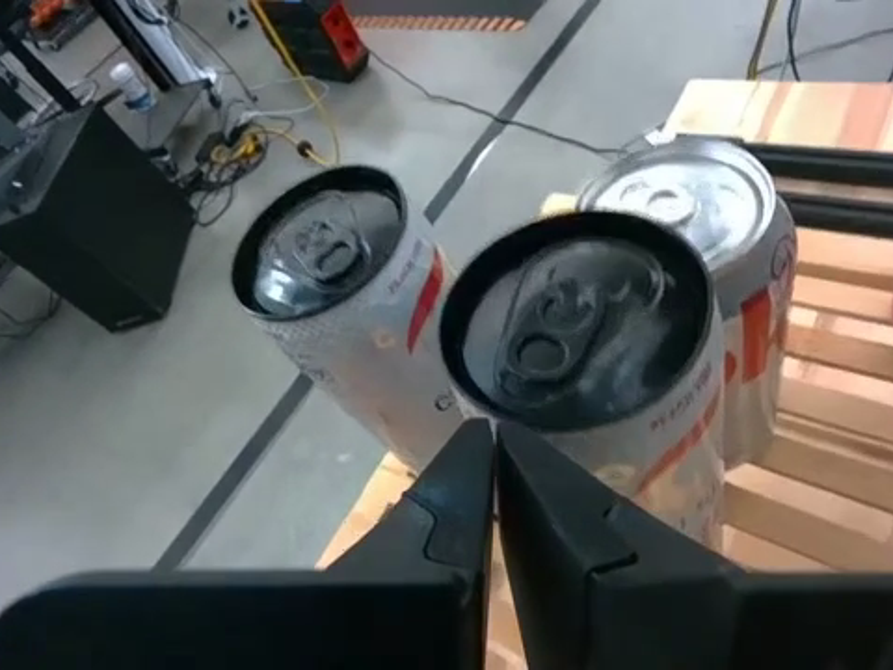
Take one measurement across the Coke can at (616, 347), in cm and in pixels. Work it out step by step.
Real size ≈ 6.0 cm
Endpoints: (467, 264), (721, 406)
Size in the image = √((721 - 467)² + (406 - 264)²) = 291 px
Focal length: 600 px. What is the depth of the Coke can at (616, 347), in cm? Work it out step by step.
Distance from the camera = focal length × real size / size in the image = 600 × 6.0 / 291 = 12.4 cm
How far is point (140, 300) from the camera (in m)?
2.097
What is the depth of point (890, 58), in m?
1.661
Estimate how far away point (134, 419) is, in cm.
194.6
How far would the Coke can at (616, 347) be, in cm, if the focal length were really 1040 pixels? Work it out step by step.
Distance from the camera = focal length × real size / size in the image = 1040 × 6.0 / 291 = 21.4 cm
